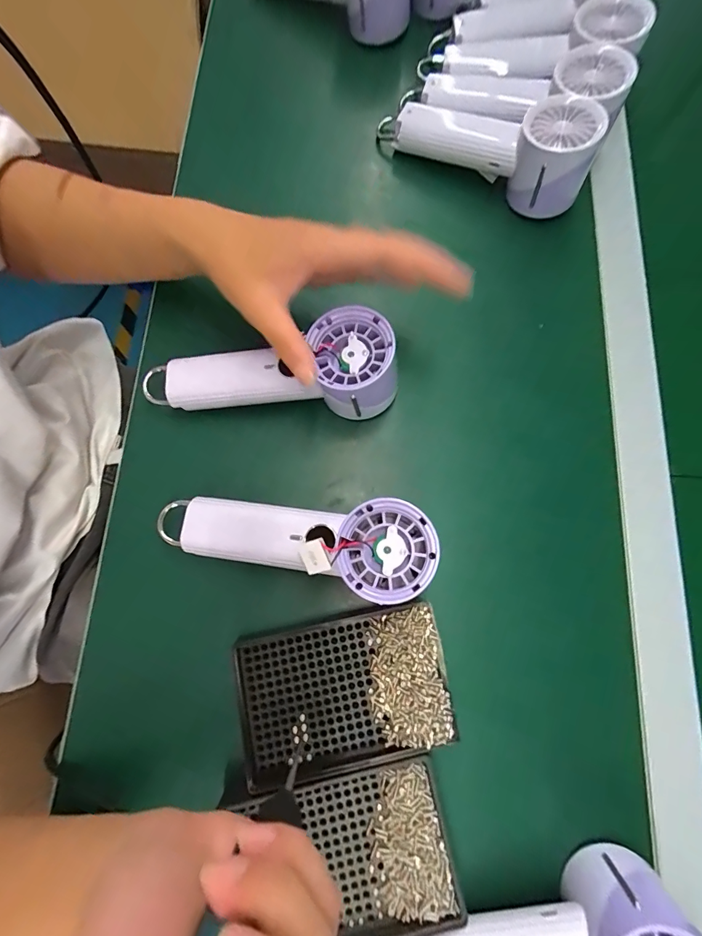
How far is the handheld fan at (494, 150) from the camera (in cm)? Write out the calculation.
Edges: (382, 120), (570, 207)
Physical size ≈ 19.2 cm
Size in pixels = sqrt((570 - 382)^2 + (207 - 120)^2) = 207 px
Focal length ≈ 400 px
Depth = focal length * physical size / size in pixels = 400 * 19.2 / 207 = 37.1 cm
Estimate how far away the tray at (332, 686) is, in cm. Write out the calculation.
Edges: (240, 719), (444, 667)
Physical size ≈ 14.0 cm
Size in pixels = sqrt((444 - 240)^2 + (719 - 667)^2) = 211 px
Depth = focal length * physical size / size in pixels = 400 * 14.0 / 211 = 26.5 cm
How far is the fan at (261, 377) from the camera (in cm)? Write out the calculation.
Edges: (144, 375), (396, 390)
Physical size ≈ 19.5 cm
Size in pixels = sqrt((396 - 144)^2 + (390 - 375)^2) = 252 px
Depth = focal length * physical size / size in pixels = 400 * 19.5 / 252 = 31.0 cm
